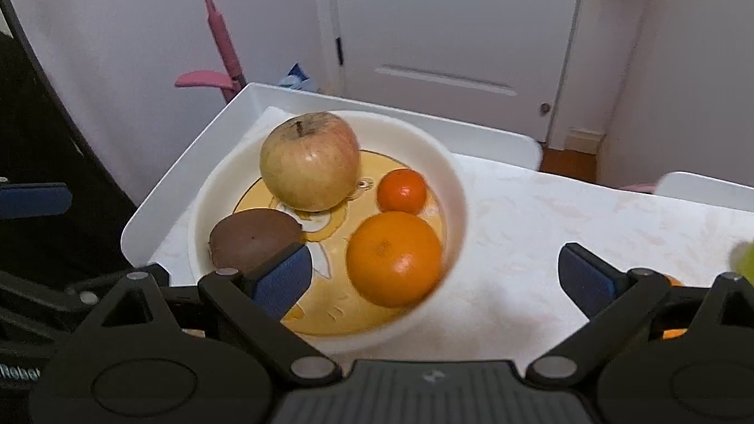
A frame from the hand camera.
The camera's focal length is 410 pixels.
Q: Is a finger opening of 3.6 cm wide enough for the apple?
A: nope
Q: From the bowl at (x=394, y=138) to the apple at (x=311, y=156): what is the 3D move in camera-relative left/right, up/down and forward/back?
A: left by 5 cm, then down by 1 cm, then back by 7 cm
